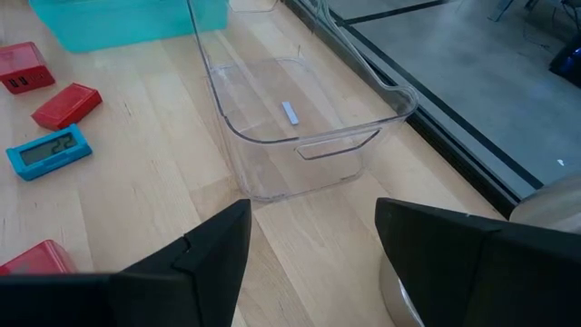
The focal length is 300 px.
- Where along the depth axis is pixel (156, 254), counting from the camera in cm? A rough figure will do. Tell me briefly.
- Pixel (156, 254) has a depth from the camera of 6 centimetres.
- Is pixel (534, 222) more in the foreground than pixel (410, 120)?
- Yes
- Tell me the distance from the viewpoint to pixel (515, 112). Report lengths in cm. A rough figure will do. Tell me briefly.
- In this image, the depth of pixel (515, 112) is roughly 181 centimetres.
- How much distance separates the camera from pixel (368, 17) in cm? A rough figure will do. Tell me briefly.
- Relative to the camera, pixel (368, 17) sits at a depth of 231 centimetres.
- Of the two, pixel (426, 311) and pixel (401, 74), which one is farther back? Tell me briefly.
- Between pixel (426, 311) and pixel (401, 74), the more distant from the lens is pixel (401, 74).
